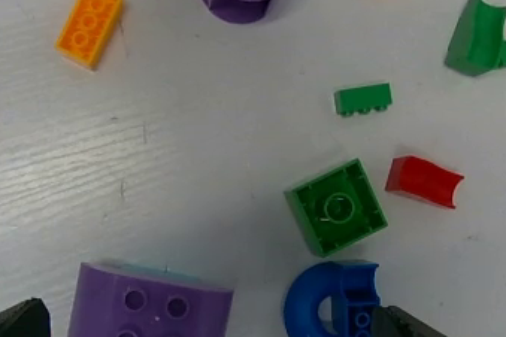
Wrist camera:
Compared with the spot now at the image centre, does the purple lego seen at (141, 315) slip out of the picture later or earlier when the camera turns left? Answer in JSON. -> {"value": "later"}
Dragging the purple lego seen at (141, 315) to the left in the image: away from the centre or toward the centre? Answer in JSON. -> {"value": "away from the centre"}
